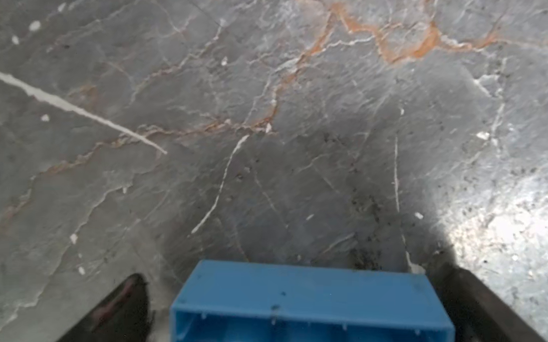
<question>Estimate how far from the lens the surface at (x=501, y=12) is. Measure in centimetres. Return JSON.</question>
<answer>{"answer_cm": 7.9}</answer>
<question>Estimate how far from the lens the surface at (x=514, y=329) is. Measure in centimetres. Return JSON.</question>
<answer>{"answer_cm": 7.3}</answer>
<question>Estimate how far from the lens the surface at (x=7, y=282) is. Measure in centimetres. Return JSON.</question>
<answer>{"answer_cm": 12.0}</answer>
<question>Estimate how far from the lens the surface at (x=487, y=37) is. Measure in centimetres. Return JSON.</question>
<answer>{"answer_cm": 8.1}</answer>
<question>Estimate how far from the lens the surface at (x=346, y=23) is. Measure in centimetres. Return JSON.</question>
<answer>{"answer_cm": 8.5}</answer>
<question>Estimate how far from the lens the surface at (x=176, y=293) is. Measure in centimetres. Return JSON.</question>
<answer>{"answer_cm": 11.3}</answer>
